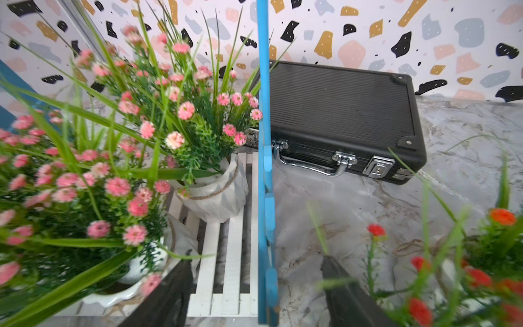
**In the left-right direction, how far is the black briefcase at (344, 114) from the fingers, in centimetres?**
right: 13.7 centimetres

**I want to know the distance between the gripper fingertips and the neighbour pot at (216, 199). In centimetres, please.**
approx. 12.3 centimetres

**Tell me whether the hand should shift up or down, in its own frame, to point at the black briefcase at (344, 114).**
up

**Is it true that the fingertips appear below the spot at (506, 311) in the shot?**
no

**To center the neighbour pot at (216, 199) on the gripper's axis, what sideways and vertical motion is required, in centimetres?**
left: 4.8 centimetres, down: 4.0 centimetres

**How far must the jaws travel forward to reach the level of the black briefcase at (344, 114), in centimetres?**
approx. 23.5 centimetres

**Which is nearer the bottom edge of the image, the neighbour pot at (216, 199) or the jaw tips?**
the jaw tips

